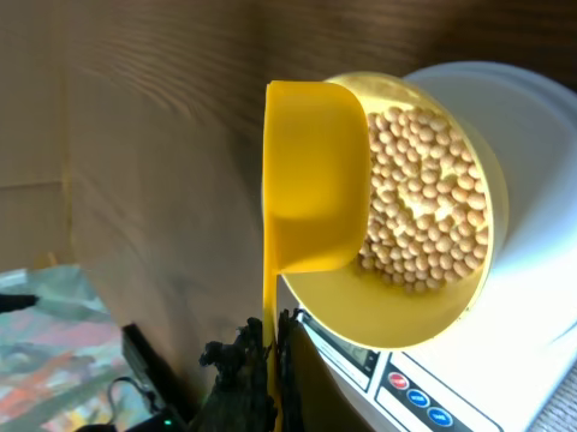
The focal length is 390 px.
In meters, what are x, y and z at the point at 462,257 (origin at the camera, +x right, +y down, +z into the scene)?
(0.077, 0.018, 0.179)

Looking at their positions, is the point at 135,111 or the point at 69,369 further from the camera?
the point at 69,369

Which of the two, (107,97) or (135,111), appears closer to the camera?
(135,111)

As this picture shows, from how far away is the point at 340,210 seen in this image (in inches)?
4.36

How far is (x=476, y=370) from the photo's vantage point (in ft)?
0.676

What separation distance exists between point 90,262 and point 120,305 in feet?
0.549

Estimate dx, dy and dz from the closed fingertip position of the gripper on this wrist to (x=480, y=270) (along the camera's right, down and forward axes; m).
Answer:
(0.089, -0.011, 0.079)

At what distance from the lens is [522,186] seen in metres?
0.163

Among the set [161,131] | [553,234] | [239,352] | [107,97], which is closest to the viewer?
[239,352]

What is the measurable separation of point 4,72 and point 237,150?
59.6 cm

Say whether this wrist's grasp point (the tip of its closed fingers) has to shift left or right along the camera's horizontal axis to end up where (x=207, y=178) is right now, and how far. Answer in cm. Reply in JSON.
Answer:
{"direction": "left", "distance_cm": 7.9}

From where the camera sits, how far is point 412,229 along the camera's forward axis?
0.637ft

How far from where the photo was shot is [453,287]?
0.182 m

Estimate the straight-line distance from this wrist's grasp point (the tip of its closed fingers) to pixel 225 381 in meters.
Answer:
0.024

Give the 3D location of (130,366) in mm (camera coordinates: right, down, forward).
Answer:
(-260, 248, 622)

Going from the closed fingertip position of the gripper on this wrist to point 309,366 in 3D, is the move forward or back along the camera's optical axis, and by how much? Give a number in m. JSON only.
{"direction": "back", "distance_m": 0.023}

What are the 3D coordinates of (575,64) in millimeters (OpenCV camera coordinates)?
(124, -66, 176)

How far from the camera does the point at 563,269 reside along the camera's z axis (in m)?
0.159

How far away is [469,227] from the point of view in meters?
0.175

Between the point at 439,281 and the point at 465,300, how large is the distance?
0.125ft

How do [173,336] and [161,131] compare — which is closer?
[161,131]

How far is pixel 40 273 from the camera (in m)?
0.879

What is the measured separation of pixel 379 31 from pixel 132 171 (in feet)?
1.372

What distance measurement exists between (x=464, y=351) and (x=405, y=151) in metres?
0.102

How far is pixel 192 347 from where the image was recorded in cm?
49.4

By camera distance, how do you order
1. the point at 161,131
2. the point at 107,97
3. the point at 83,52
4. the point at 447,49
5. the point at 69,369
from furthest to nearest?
the point at 69,369
the point at 83,52
the point at 107,97
the point at 161,131
the point at 447,49

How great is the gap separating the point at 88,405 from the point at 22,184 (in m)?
0.722
